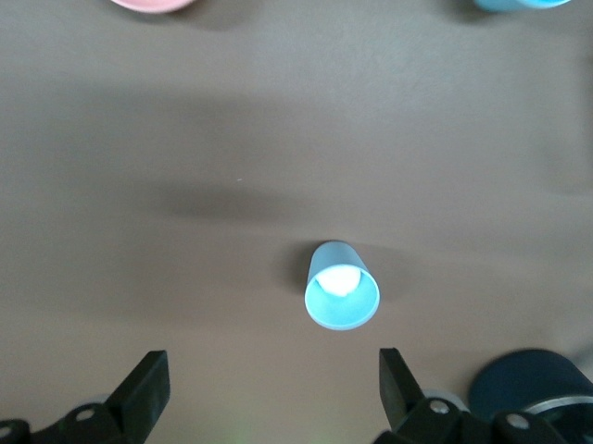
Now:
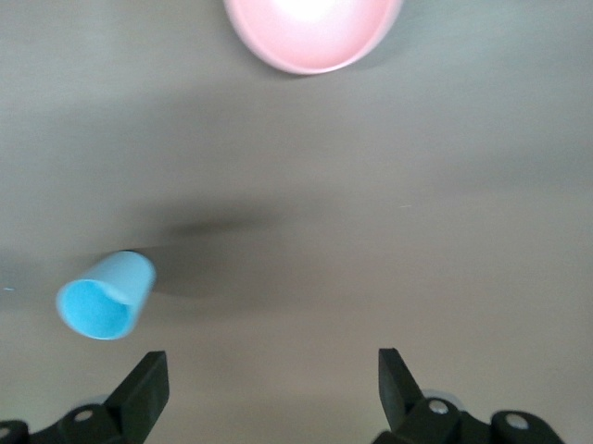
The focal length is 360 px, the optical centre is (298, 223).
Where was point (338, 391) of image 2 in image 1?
hidden
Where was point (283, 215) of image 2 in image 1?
[119, 161]
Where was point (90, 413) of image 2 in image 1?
on the gripper
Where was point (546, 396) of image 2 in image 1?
[364, 400]
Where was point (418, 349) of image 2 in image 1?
[245, 330]
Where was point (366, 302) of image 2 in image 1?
[196, 270]
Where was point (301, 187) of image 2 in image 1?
[140, 135]
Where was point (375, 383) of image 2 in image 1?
[201, 360]
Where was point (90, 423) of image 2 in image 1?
on the gripper
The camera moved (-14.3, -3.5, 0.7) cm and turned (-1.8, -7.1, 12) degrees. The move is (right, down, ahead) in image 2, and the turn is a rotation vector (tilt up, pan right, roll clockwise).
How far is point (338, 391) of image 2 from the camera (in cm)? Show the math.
Match in image 1: hidden, so can't triangulate
Estimated depth ≈ 52.1 cm
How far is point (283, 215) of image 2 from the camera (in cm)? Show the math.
Match in image 1: (119, 161)
Lens distortion: small
With the camera's turn undone = (119, 161) rotated by (1.8, 7.1, -12) degrees = (161, 185)
Parallax in x = 161 - 283 = -122 px
Pixels from centre = 161 - 298 = -137 px
Depth = (focal length × move right - pixels from centre × move ahead) / parallax = (360 × (-14.3) - (-137) × 0.7) / (-122) = (-5148 - (-95.9)) / (-122) = -5052.1 / (-122) = 41.4 cm
